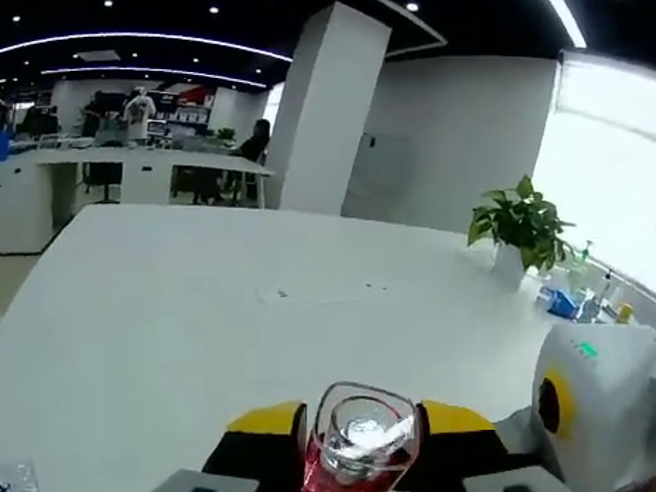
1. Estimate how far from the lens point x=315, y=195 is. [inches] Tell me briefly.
Maybe 111.6 inches.
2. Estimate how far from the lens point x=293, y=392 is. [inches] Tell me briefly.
Maybe 11.8 inches.
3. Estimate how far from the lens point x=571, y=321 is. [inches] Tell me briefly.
Maybe 26.9 inches.
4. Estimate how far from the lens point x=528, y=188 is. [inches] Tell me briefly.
Maybe 35.9 inches.
